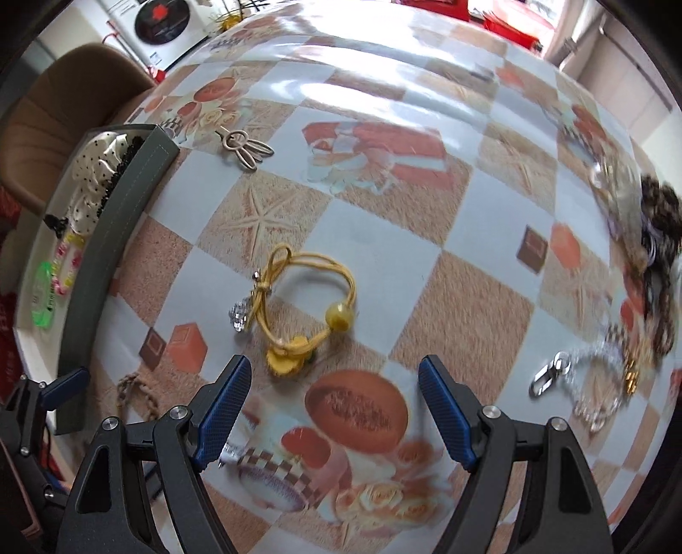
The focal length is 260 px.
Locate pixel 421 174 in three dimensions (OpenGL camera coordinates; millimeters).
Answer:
(52, 68, -138)

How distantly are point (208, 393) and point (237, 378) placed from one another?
0.017m

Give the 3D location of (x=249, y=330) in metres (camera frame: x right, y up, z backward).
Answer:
(-0.045, -0.021, -0.133)

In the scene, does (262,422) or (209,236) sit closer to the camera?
(262,422)

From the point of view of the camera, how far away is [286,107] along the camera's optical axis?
162 millimetres

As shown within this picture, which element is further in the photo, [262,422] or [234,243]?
[234,243]

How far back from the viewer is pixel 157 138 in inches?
5.52

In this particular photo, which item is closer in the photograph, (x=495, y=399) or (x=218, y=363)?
(x=495, y=399)

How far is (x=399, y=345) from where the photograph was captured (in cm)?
12.3

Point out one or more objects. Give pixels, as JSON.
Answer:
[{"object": "yellow band", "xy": [307, 294]}]

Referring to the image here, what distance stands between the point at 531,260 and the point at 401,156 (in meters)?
0.100

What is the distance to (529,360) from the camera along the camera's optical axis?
111mm

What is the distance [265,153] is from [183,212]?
0.228 ft

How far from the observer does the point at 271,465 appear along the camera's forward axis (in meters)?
0.117

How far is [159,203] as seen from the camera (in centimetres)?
16.0

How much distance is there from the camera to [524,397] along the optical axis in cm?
10.8

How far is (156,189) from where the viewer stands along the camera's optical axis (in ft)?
0.539

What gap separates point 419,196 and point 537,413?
5.72 inches
